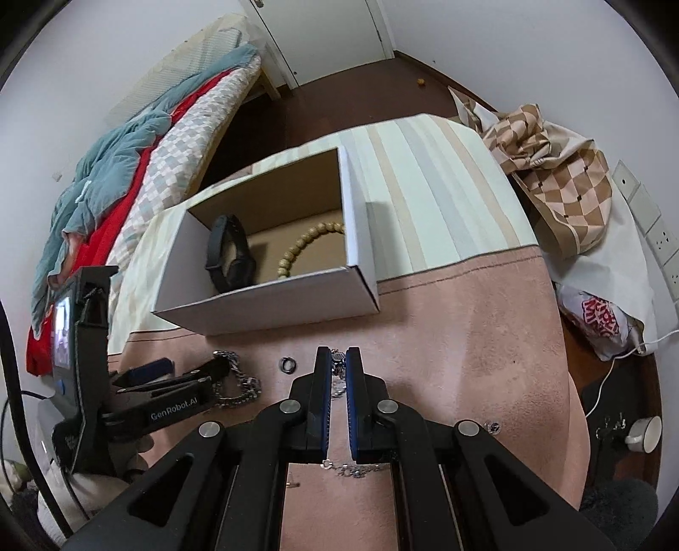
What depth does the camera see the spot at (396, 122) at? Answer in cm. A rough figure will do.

28cm, roughly.

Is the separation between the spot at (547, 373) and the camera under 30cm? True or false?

True

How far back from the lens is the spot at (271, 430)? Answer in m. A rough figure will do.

About 0.06m from the camera.

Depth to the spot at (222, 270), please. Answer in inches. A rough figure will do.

Its depth is about 8in.

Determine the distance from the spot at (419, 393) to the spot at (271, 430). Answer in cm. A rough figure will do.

approx 12cm

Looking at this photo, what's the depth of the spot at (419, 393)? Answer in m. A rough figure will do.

The spot at (419, 393) sits about 0.16m away.

